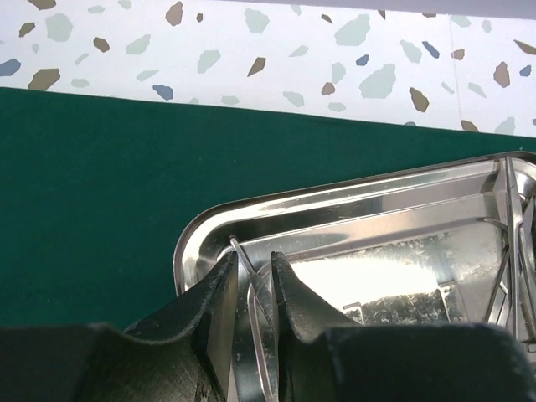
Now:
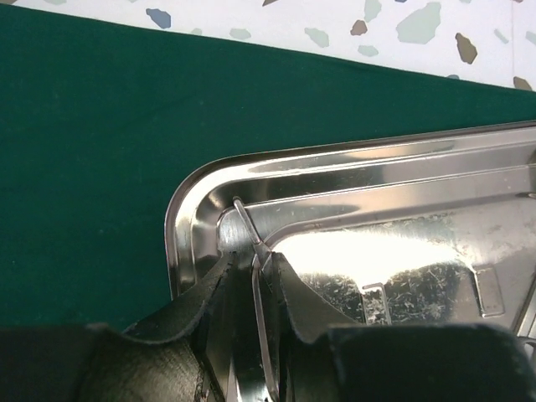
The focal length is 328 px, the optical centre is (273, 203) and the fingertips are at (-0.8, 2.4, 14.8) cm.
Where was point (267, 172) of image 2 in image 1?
[257, 213]
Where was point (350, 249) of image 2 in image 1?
[332, 275]
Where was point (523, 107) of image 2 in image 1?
[471, 146]
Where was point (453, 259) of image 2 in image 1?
[420, 278]
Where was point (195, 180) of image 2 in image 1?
[198, 223]
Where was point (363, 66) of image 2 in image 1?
[333, 120]
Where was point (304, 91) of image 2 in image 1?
[285, 144]
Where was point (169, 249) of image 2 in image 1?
[178, 281]
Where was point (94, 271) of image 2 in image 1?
[114, 305]
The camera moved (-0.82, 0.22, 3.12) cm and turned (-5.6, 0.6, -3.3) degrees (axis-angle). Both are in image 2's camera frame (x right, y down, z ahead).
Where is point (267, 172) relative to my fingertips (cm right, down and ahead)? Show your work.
In image 1: (257, 213)
Lens distortion: small
Without the rotation = (257, 213) rotated by (5.6, -0.6, 3.3) degrees = (254, 180)
Parallax in x = 254 - 267 = -13 px
Pixels from centre = 254 - 273 = -19 px
Depth = (focal length * move right - pixels from centre * move ahead) / parallax = (328 * (-0.82) - (-19) * 3.12) / (-13) = (-268.96 - (-59.28)) / (-13) = -209.68 / (-13) = 16.1 cm
Right of the camera = (x - centre x) * depth / focal length = (267 - 273) * 16.1 / 328 = -0.3 cm
Down from the camera = (y - centre y) * depth / focal length = (172 - 203) * 16.1 / 328 = -1.5 cm
From the fingertips = (right, down, depth) - fingertips = (-0.3, -1.5, 16.1) - (-0.8, 2.4, 14.8) = (0.5, -3.9, 1.3) cm
Between the fingers? no
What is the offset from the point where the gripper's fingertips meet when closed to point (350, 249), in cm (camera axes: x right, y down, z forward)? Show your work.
In image 1: (332, 275)
Lens distortion: small
Without the rotation = (332, 275) rotated by (5.6, -0.6, 3.3) degrees = (324, 245)
Parallax in x = 324 - 350 = -26 px
Pixels from centre = 324 - 273 = 51 px
Depth = (focal length * move right - pixels from centre * move ahead) / parallax = (328 * (-0.82) - 51 * 3.12) / (-26) = (-268.96 - 159.12) / (-26) = -428.08 / (-26) = 16.5 cm
Right of the camera = (x - centre x) * depth / focal length = (350 - 273) * 16.5 / 328 = 3.9 cm
Down from the camera = (y - centre y) * depth / focal length = (249 - 203) * 16.5 / 328 = 2.3 cm
From the fingertips = (right, down, depth) - fingertips = (3.9, 2.3, 16.5) - (-0.8, 2.4, 14.8) = (4.7, -0.1, 1.7) cm
Between the fingers? maybe
